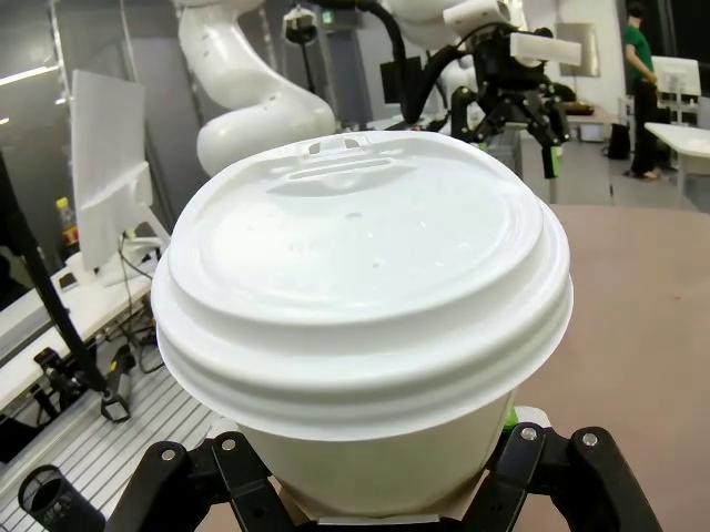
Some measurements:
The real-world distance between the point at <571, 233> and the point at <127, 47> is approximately 3.88 m.
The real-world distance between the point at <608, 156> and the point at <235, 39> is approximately 4.91 m.
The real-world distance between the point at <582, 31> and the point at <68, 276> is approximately 6.05 m.
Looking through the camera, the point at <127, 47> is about 2.84 m away.
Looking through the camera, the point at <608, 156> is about 4.08 m away.
